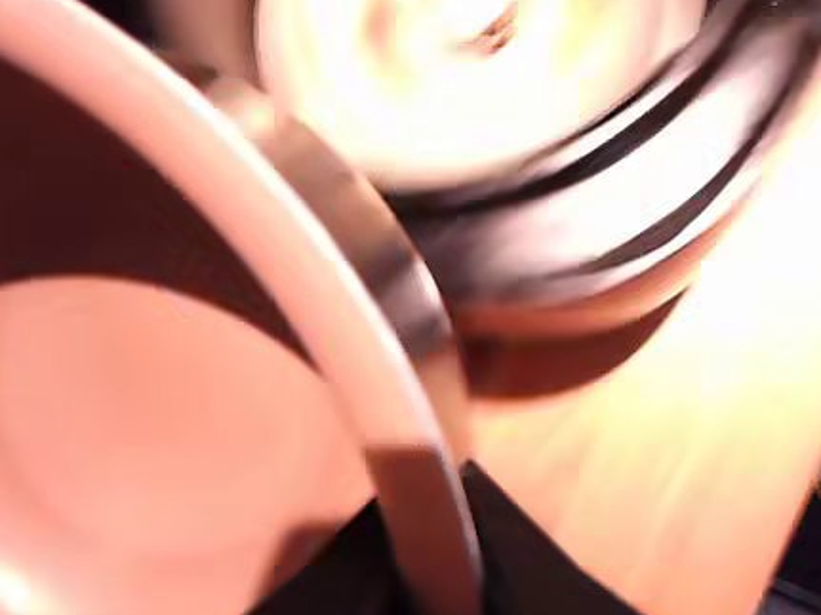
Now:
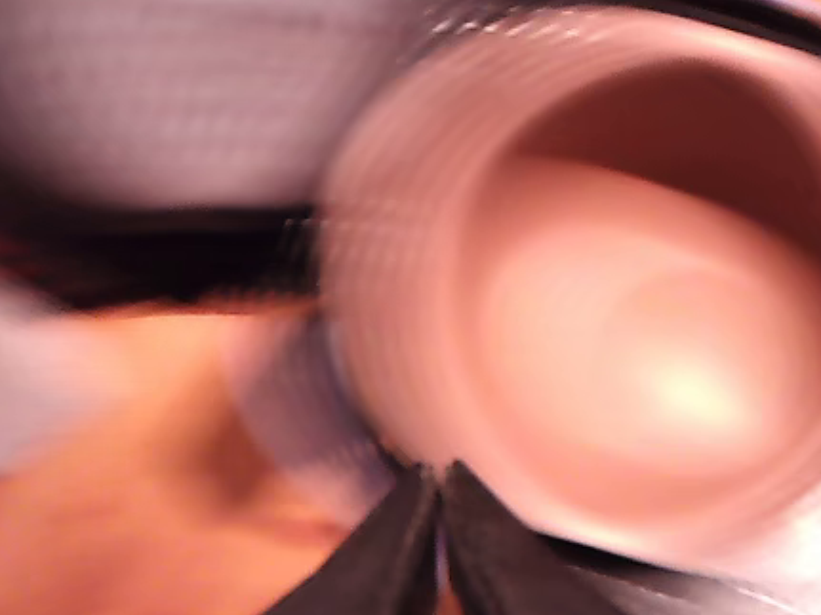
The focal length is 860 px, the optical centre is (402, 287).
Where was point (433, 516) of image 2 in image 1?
on the gripper
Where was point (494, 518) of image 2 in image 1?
on the gripper
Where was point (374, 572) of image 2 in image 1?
on the gripper
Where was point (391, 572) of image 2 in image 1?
on the gripper
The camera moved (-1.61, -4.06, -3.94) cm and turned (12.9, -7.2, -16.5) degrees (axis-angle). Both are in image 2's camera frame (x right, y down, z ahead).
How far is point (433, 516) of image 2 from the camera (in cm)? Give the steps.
Same point in image 1: it moves with the camera, so can't triangulate
Estimated depth ≈ 11.6 cm
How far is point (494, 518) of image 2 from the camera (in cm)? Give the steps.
Same point in image 1: it moves with the camera, so can't triangulate
Estimated depth ≈ 10.9 cm
